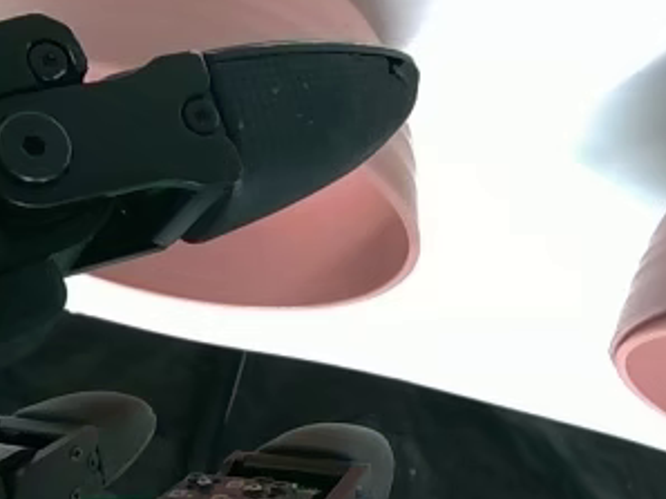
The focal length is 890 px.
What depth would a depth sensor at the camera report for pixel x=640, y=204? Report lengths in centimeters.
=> 29.2 centimetres
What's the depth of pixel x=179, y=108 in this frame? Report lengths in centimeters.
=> 9.0 centimetres
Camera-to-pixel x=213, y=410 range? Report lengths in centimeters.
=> 77.8 centimetres
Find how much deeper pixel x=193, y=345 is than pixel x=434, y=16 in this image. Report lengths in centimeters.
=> 57.0 centimetres
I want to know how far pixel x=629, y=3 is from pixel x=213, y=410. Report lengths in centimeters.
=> 62.8 centimetres
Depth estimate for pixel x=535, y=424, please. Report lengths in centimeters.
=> 87.8 centimetres
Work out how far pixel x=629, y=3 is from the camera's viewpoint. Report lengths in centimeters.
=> 20.7 centimetres
